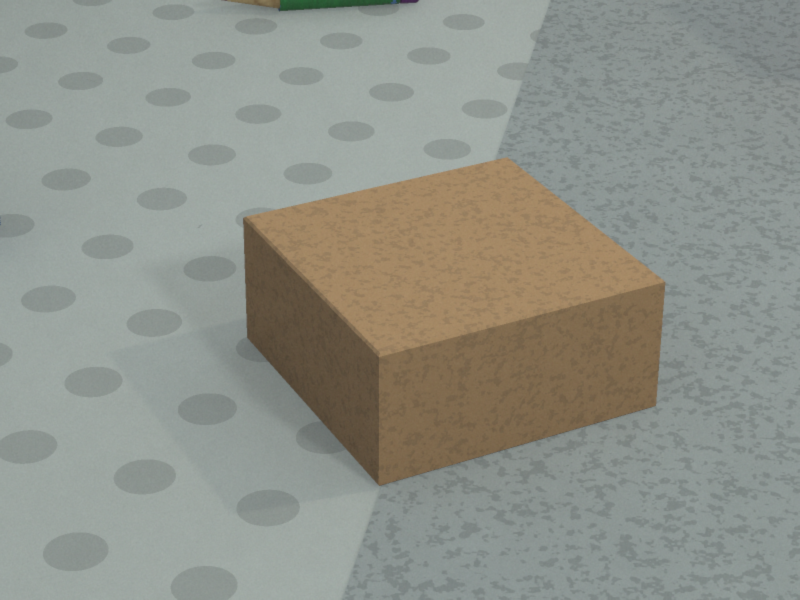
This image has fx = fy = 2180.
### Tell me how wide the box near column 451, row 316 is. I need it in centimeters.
13.5 centimeters

